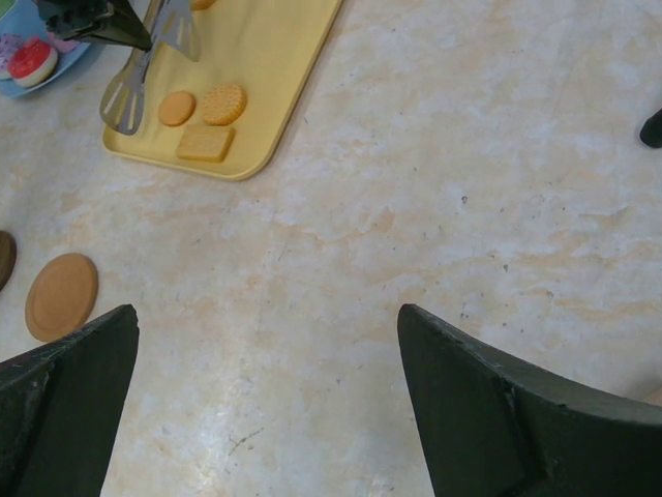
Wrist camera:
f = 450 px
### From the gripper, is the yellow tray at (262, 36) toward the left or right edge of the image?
left

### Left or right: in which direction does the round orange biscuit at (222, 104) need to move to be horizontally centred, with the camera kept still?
right

